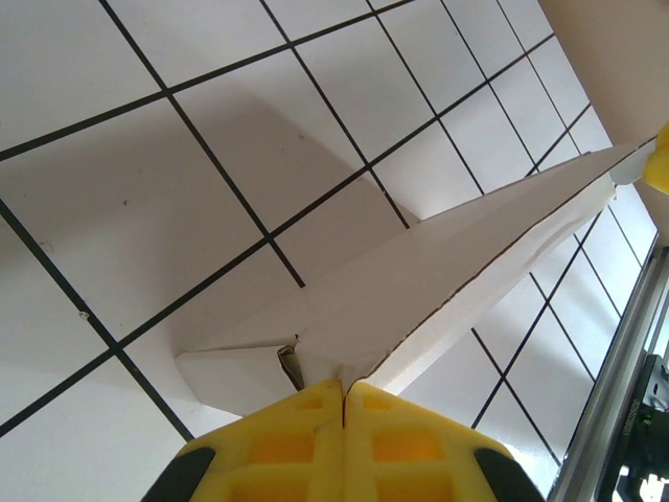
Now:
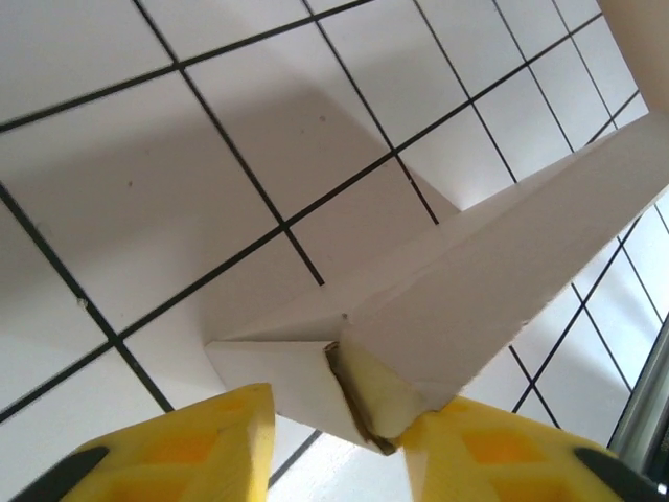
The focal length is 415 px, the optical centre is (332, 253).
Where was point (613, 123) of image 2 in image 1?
[568, 134]
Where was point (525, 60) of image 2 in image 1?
[485, 78]
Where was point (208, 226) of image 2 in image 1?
[198, 240]
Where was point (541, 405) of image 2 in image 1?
[512, 396]
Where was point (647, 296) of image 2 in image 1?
[606, 293]
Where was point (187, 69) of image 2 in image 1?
[174, 95]
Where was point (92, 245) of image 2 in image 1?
[91, 260]
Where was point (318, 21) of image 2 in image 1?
[294, 47]
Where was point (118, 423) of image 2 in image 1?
[120, 425]
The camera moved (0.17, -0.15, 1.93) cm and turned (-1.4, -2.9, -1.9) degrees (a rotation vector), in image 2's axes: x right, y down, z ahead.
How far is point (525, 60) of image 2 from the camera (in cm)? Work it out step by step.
Same point in image 1: (485, 78)
Lens distortion: small
Without the rotation = (485, 78) rotated by (1.4, 2.9, 1.9) degrees = (517, 68)
Parallax in x = 517 − 525 = -8 px, too small to triangulate
Depth ≈ 37.7 cm
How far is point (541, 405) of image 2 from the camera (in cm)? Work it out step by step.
Same point in image 1: (512, 396)
Lens distortion: small
Without the rotation = (512, 396) rotated by (1.4, 2.9, 1.9) degrees = (531, 394)
Parallax in y = 394 − 405 = -11 px
Pixels from centre = 394 − 253 = 141 px
Depth = (focal length × move down − pixels from centre × move ahead) ÷ parallax = (415 × (-0.15) − 141 × 1.93) ÷ (-11) = (-62.25 − 272.13) ÷ (-11) = -334.38 ÷ (-11) = 30.4 cm
